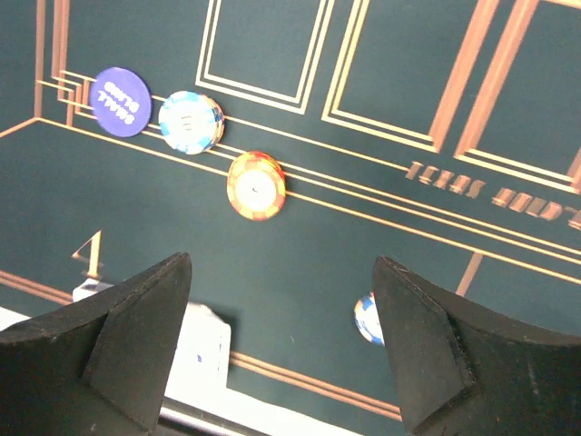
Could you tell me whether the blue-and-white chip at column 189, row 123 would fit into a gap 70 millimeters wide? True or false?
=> true
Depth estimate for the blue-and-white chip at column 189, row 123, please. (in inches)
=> 9.3
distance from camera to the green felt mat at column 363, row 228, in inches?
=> 10.2
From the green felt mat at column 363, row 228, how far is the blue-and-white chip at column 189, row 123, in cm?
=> 14.0
